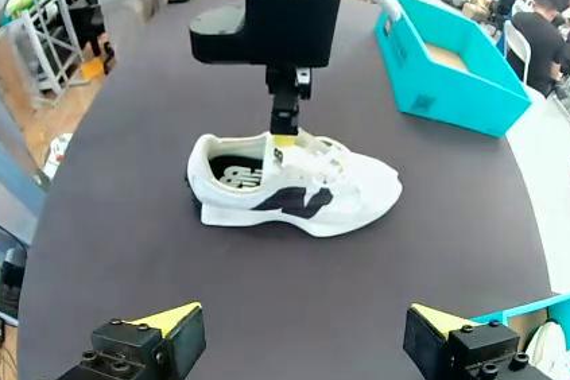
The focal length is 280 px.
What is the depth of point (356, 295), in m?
0.36
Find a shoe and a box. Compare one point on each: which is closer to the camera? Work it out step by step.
Shoe: pixel (315, 185), depth ≈ 33.2 cm
Box: pixel (468, 89), depth ≈ 45.6 cm
Depths: 33.2 < 45.6
Closer: shoe
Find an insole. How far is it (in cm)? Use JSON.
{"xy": [240, 171], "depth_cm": 36.5}
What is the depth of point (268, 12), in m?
0.16
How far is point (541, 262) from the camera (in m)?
0.44
